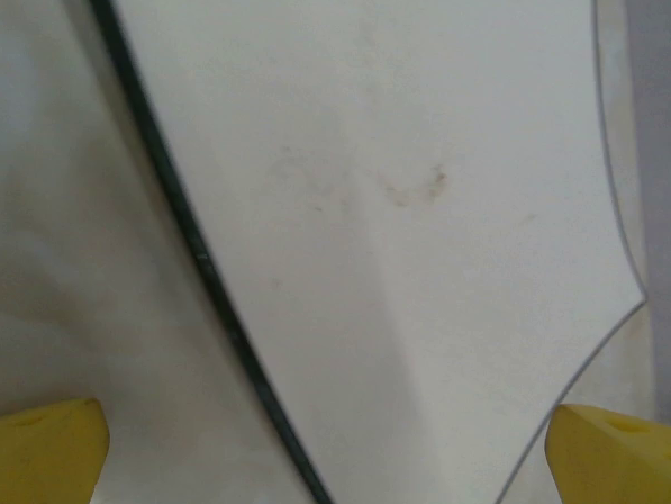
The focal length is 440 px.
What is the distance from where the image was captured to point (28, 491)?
0.070m

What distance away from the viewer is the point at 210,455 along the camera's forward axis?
0.113 metres

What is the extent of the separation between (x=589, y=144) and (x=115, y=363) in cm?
26.2

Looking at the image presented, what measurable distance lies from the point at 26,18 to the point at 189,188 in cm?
4.5

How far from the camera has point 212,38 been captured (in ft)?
0.355

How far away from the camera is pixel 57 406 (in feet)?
0.275

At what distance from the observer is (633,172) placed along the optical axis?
29.9 cm

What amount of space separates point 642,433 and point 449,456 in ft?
0.387

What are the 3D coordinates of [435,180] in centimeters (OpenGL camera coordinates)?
(3.7, 2.6, -16.6)

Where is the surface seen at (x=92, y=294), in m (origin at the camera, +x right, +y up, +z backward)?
(-0.053, -0.009, -0.094)

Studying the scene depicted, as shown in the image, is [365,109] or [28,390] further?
[365,109]

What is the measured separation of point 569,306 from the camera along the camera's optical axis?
24.9 centimetres

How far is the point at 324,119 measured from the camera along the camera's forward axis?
5.18 inches

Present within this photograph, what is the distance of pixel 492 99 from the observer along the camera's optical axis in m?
0.188

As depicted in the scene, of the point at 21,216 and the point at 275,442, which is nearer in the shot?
the point at 21,216

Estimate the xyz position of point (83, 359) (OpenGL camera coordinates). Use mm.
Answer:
(-55, -23, -93)

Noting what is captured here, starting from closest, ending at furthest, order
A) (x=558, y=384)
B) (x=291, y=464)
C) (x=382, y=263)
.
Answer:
(x=291, y=464), (x=382, y=263), (x=558, y=384)

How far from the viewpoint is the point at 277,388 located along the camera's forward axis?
4.95 inches

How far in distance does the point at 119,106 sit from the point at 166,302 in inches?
1.78

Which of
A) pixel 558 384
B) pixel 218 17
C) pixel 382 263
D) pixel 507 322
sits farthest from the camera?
pixel 558 384

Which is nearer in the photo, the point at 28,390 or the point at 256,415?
the point at 28,390

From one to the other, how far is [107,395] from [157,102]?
67 mm

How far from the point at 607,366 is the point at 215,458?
0.914 ft
